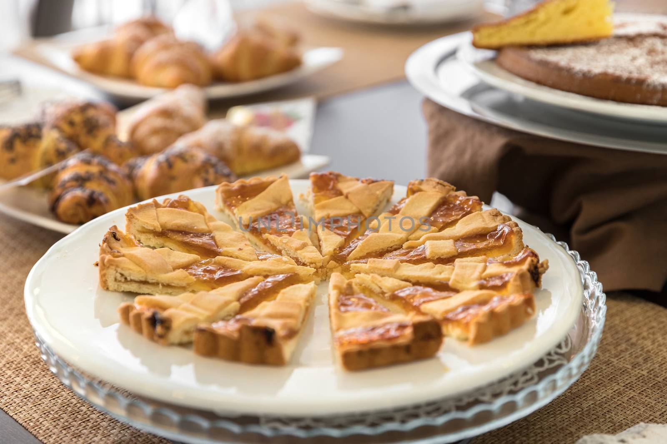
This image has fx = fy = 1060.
distance from camera to the croissant near <244, 146> (cm) = 92.8
the croissant near <244, 146> to the spot at <322, 116> straight line (cm) = 16.6
sensor-to-spot at <322, 116> distance (cm) = 107.4
the spot at <361, 27> vs the golden baked pastry near <285, 275> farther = spot at <361, 27>
the golden baked pastry near <285, 275>–the triangular tart slice near <179, 267> distance (cm) = 6.4
